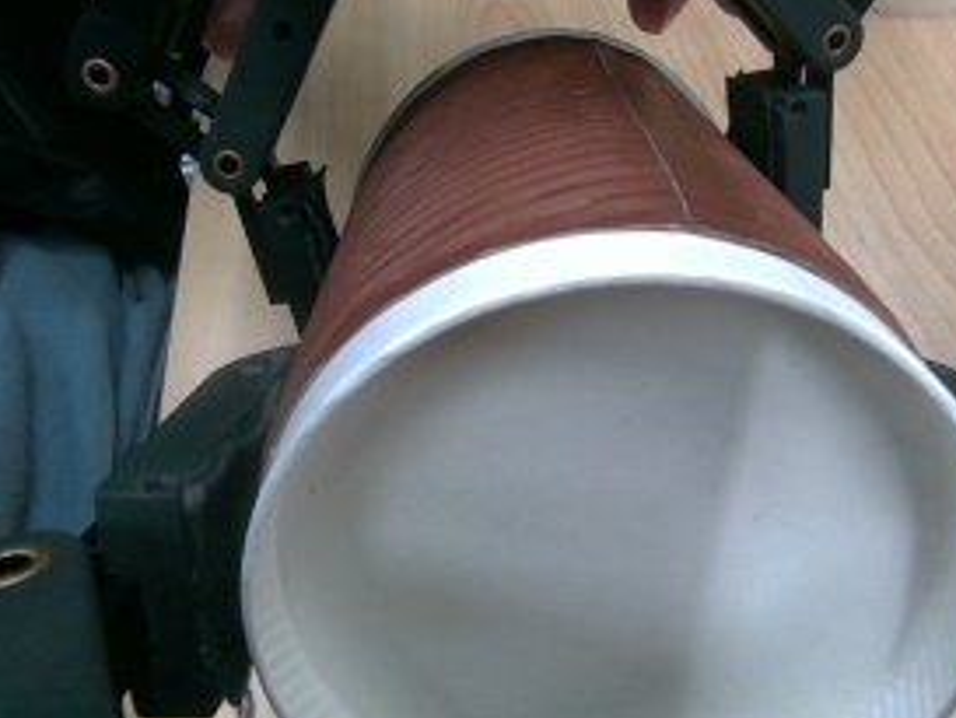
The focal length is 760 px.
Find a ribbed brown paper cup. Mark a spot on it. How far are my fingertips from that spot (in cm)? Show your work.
Where the fingertips would meet: at (573, 398), depth ≈ 11.2 cm
Ribbed brown paper cup: at (625, 541), depth ≈ 6.7 cm
Forward = object depth - fingertip depth = 6.7 - 11.2 = -4.5 cm
Right of the fingertips ≈ 0.1 cm
Down from the fingertips ≈ 1.0 cm
Total distance = √(forward² + right² + down²) = √((-4.5)² + 0.1² + 1.0²) = 4.6 cm
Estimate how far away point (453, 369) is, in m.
0.06
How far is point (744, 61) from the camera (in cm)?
27.3
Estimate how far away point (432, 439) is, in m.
0.06
